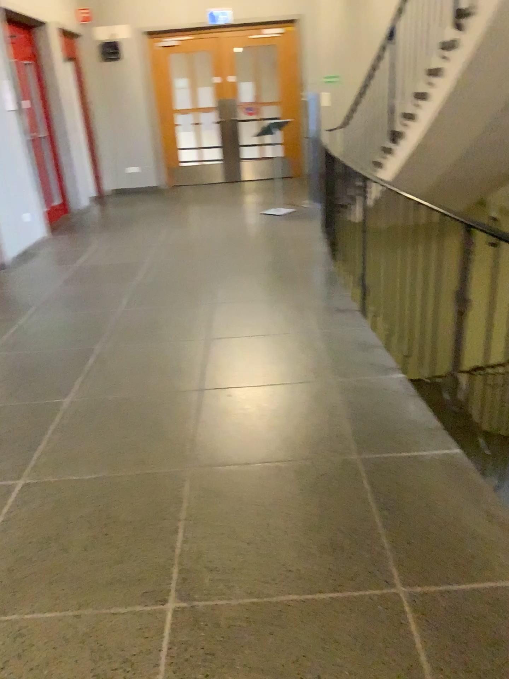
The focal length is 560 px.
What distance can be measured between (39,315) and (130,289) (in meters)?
0.74

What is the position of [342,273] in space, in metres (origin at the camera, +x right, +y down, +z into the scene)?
(0.68, -0.45, 4.29)

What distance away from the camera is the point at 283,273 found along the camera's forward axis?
4.62 m

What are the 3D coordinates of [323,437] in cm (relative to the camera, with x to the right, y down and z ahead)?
(30, 46, 243)

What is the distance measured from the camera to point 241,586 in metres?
1.73

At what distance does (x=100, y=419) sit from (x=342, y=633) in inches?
62.3

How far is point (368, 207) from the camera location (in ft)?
10.4

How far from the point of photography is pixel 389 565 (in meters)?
1.76

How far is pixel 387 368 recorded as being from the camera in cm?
296

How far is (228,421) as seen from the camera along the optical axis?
8.56ft

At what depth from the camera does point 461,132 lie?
14.6 feet

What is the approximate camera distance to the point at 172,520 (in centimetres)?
203

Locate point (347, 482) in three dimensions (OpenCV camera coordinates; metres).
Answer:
(0.36, 0.57, 2.14)

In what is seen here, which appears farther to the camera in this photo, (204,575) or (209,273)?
(209,273)

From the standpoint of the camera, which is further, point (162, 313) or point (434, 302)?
point (162, 313)

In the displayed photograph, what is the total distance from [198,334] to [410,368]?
59.9 inches

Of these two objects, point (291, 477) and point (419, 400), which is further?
point (419, 400)

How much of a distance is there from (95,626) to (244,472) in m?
0.81

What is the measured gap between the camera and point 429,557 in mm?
1774

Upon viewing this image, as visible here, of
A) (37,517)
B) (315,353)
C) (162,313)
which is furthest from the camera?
(162,313)

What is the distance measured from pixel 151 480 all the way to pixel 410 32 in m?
3.74

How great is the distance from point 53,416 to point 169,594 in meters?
1.35

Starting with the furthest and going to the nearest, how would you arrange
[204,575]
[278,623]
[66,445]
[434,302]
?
[66,445] > [434,302] > [204,575] > [278,623]
